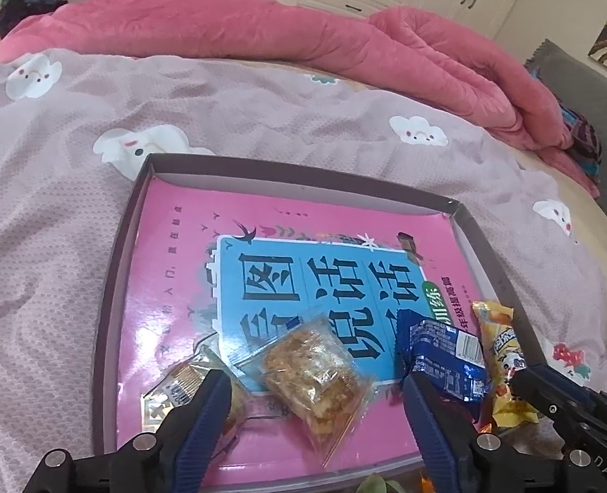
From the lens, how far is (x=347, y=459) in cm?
14.8

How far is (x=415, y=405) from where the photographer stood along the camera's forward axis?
0.302 feet

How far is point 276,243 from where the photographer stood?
0.242 m

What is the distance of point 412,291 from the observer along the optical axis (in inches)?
9.86

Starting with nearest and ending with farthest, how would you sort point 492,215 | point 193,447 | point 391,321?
1. point 193,447
2. point 391,321
3. point 492,215

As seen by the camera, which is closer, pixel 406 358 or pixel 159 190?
pixel 406 358

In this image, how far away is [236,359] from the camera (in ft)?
0.568

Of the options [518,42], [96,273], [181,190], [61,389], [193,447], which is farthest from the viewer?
[518,42]

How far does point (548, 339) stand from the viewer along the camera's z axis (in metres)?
0.276

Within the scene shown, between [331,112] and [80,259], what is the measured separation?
0.331 metres

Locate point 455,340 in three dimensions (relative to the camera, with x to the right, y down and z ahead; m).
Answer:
(0.101, 0.061, 0.197)

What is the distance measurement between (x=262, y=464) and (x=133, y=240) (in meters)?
0.156

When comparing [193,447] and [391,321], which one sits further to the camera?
[391,321]

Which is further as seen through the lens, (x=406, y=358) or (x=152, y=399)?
(x=406, y=358)

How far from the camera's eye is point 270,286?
214 millimetres

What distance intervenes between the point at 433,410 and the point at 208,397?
68mm

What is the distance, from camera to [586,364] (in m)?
0.256

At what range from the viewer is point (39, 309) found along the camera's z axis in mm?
149

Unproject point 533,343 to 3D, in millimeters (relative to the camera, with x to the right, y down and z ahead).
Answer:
(191, 74, 217)

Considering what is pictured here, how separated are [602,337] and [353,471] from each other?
40.4cm

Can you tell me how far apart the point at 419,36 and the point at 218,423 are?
1.069 m

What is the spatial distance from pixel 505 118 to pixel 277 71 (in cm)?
69.9

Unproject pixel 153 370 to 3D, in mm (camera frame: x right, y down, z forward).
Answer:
(-80, 63, 153)
